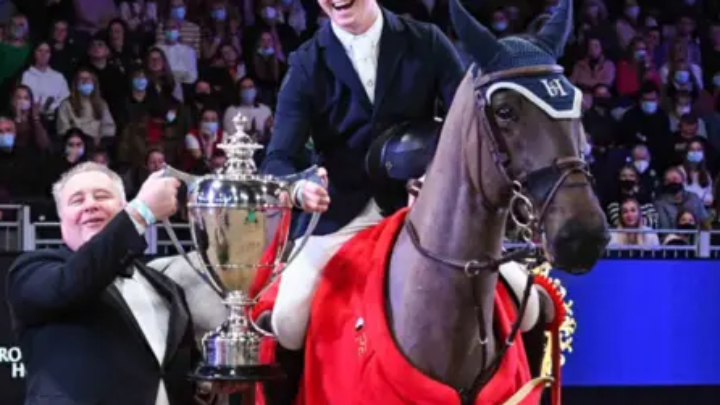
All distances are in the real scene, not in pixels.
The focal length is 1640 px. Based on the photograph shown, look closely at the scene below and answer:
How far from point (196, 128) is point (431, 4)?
377cm

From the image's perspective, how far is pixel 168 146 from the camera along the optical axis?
40.4 ft

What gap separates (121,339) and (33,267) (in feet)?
1.07

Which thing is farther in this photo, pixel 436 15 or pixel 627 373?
pixel 436 15

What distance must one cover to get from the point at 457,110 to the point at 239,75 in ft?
31.8

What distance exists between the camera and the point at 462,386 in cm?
427

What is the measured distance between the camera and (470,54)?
13.3 feet

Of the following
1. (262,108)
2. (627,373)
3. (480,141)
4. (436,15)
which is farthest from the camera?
(436,15)

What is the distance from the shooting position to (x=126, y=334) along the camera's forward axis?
4.58 m

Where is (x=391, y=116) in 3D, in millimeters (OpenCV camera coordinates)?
(95, -257, 4921)

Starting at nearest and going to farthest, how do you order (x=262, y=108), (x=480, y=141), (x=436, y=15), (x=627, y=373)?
(x=480, y=141), (x=627, y=373), (x=262, y=108), (x=436, y=15)

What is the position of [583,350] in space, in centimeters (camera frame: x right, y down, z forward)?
(147, 98, 1083)

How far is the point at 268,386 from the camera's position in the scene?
4.86 meters

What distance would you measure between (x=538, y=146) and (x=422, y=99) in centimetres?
112

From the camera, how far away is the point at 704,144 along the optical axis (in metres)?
14.4

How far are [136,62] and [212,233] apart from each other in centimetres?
874

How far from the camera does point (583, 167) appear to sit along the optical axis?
151 inches

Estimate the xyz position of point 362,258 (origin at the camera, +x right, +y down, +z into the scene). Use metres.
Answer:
(0.01, 0.16, 4.57)

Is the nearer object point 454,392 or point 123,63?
point 454,392

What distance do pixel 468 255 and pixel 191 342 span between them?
109cm

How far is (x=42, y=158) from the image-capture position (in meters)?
11.7

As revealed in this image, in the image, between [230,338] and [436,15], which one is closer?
[230,338]

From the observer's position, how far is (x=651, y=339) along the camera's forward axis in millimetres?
10971
